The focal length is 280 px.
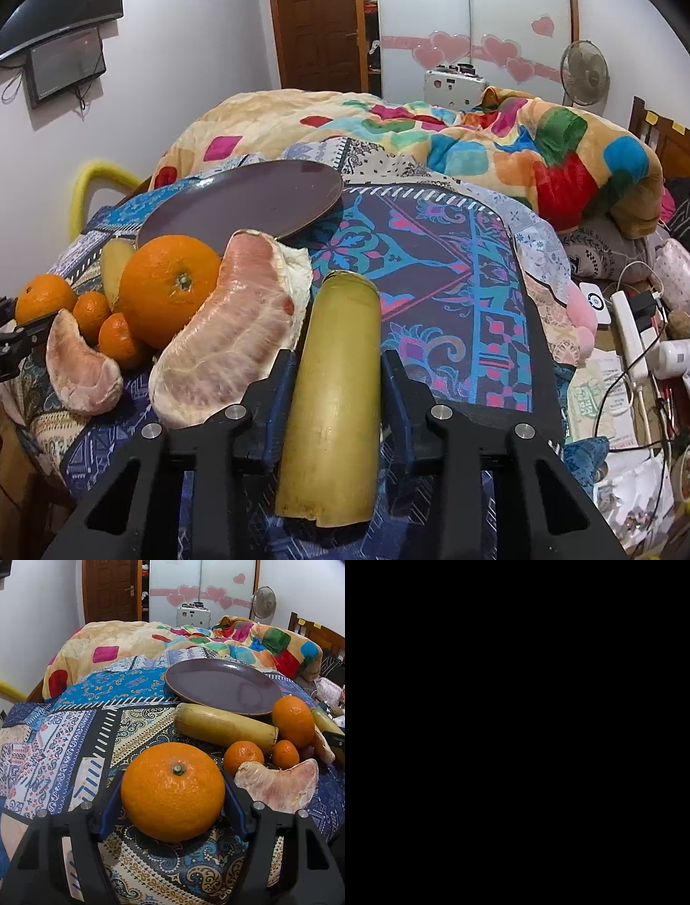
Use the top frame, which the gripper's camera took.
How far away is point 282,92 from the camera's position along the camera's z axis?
2.727 feet

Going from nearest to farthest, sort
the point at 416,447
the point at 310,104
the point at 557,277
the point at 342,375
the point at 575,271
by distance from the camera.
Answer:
1. the point at 416,447
2. the point at 342,375
3. the point at 557,277
4. the point at 575,271
5. the point at 310,104

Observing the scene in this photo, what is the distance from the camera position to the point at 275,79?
7.258 feet

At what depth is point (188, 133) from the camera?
63.9cm

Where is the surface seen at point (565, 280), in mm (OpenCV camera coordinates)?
(372, -5, 372)

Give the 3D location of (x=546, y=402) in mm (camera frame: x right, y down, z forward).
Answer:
(104, 61, 108)

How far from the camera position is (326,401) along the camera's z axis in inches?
3.47

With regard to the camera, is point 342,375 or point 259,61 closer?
point 342,375

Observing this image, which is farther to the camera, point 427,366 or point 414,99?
point 414,99

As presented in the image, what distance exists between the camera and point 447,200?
0.239m

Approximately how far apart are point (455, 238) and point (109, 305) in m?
0.253

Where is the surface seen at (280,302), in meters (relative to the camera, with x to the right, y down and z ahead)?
(-0.031, 0.011, 0.135)

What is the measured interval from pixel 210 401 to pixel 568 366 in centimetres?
38.1

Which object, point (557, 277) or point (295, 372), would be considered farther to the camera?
point (557, 277)

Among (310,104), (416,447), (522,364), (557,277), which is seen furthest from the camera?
(310,104)

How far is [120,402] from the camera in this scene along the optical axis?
110mm

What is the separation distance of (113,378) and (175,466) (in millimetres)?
77

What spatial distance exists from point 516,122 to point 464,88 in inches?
37.94

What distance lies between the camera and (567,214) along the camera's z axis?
0.375 meters

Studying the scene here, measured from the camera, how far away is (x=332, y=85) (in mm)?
2165

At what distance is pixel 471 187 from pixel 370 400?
43.2 centimetres

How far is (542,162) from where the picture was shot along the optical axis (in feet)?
1.394

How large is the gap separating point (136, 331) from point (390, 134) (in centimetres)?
57.0
